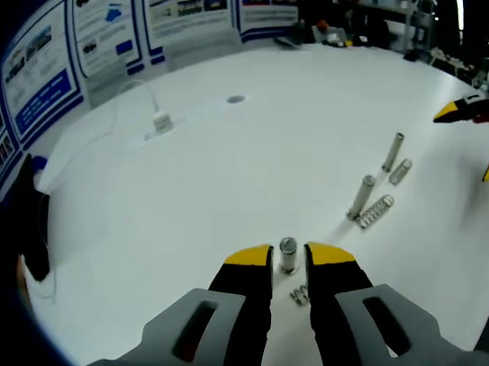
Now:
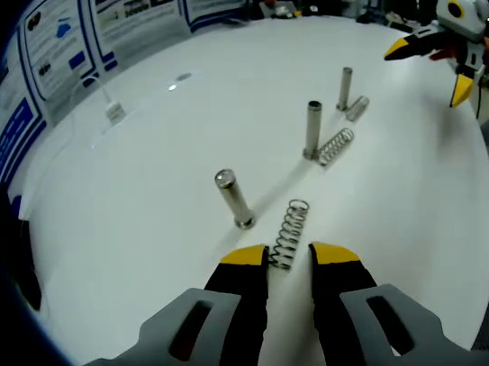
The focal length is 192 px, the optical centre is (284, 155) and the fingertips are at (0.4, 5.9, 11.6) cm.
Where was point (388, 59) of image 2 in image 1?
[436, 122]
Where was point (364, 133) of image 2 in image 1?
[403, 199]
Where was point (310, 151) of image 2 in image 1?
[353, 213]
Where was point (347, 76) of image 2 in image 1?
[398, 143]
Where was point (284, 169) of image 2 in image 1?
[327, 226]
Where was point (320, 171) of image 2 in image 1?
[359, 232]
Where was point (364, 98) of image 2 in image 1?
[407, 161]
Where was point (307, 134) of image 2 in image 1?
[355, 200]
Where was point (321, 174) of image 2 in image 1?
[359, 234]
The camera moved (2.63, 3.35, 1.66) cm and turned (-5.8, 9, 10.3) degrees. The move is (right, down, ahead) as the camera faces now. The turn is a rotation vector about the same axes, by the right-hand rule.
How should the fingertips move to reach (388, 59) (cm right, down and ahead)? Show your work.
Same point in image 1: (436, 122)
Lens distortion: too large to triangulate
Depth: about 22.1 cm
Right of the camera: about 15.0 cm
Down from the camera: about -13.8 cm
From the fingertips = (right, down, depth) - fingertips = (15.0, -13.8, 22.1) - (0.4, 5.9, 11.6) = (14.6, -19.7, 10.5) cm
Between the fingers? no
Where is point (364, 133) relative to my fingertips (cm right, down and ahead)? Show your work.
Same point in image 1: (403, 199)
Lens distortion: too large to triangulate
Depth: about 20.8 cm
Right of the camera: about 9.3 cm
Down from the camera: about -2.5 cm
From the fingertips = (right, down, depth) - fingertips = (9.3, -2.5, 20.8) - (0.4, 5.9, 11.6) = (8.9, -8.4, 9.2) cm
Between the fingers? no
